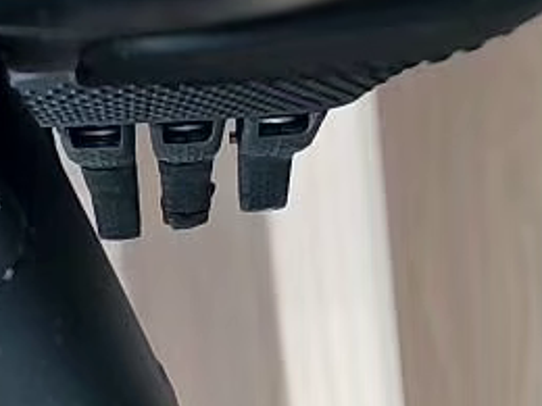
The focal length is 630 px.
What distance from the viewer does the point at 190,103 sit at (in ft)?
0.257

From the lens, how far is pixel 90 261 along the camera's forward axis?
0.225 ft

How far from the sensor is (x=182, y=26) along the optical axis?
5.7 centimetres

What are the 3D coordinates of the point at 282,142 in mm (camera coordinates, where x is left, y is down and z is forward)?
(-2, -11, 123)

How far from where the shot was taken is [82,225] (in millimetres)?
68

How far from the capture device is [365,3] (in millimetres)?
61

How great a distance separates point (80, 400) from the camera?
0.206 feet

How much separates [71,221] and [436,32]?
40mm

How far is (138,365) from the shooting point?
71mm

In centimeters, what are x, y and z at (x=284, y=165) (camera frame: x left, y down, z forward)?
(-0.2, -0.8, 14.4)

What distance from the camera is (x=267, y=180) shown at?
152 mm

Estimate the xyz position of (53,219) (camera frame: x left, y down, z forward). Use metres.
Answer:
(0.023, 0.001, 0.063)

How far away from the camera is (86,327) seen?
64 mm
